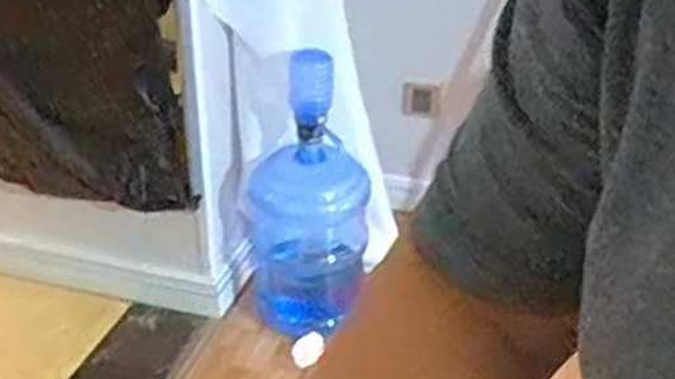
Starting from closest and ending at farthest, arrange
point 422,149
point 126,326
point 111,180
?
1. point 111,180
2. point 126,326
3. point 422,149

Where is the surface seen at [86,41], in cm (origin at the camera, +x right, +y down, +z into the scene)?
(-44.2, -26.1, 158.4)

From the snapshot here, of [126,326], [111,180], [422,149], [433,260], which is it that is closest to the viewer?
[433,260]

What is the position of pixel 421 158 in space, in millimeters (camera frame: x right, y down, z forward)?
(206, -76, 2213)

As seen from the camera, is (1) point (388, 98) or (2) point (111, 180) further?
(1) point (388, 98)

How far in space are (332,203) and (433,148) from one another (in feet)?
1.722

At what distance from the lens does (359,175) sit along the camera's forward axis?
178.7 centimetres

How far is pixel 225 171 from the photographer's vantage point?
73.22 inches

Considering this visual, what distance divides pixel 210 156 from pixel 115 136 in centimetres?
19.6

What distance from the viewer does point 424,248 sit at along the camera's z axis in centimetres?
37.8

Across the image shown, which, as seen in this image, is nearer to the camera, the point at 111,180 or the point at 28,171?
the point at 111,180

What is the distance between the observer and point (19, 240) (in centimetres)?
203.3

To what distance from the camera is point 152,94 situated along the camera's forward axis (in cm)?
171.3

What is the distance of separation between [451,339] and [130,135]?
1.460 meters

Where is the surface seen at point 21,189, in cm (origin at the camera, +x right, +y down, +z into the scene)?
(-70.9, 0.0, 201.0)

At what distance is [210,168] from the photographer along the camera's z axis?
1844 mm

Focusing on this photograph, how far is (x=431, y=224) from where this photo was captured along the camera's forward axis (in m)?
0.376

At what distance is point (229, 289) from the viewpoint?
197.3 cm

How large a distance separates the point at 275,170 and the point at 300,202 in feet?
0.310

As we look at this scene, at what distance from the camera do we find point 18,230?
6.684ft

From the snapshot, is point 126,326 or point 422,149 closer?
point 126,326

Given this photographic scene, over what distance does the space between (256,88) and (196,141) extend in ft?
0.539

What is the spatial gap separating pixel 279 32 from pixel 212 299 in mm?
611
